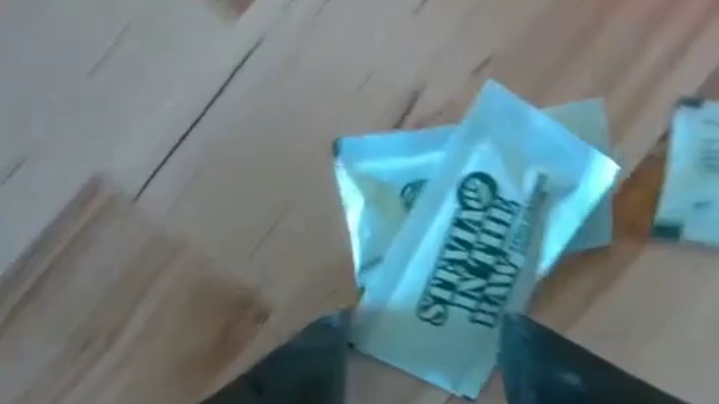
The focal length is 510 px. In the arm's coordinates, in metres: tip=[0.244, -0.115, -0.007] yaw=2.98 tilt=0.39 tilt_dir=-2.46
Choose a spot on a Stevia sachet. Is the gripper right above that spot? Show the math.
Stevia sachet: pixel (482, 255)
Spot straight below the gripper: (428, 337)
Gap right in the image ≈ 0.011 m
Gap up in the image ≈ 0.018 m
Image right, in the arm's axes = (cos(yaw), sin(yaw)) = (cos(2.98), sin(2.98)) = (-0.987, 0.161)
Image up, in the arm's axes = (-sin(yaw), cos(yaw)) = (-0.161, -0.987)
Move = gap right × image right + gap up × image up = 0.011 × (-0.987, 0.161) + 0.018 × (-0.161, -0.987) = (-0.014, -0.016) m
Goal = tip + move = (0.244, -0.115) + (-0.014, -0.016) = (0.230, -0.131) m
Length of the move = √((-0.014)² + (-0.016)²) = 0.021 m
Lined up (within 0.02 m)? 0.021 ≥ 0.02, so no
